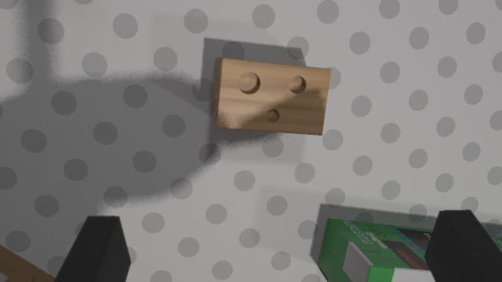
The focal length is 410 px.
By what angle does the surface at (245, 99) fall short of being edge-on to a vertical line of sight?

Approx. 90 deg.

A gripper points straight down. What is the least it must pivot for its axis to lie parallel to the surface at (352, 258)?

Approx. 0 deg.

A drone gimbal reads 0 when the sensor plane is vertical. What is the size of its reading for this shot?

Approx. 75 deg.

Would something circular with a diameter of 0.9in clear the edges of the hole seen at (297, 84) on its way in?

Nope.

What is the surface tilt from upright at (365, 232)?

Approx. 0 deg.

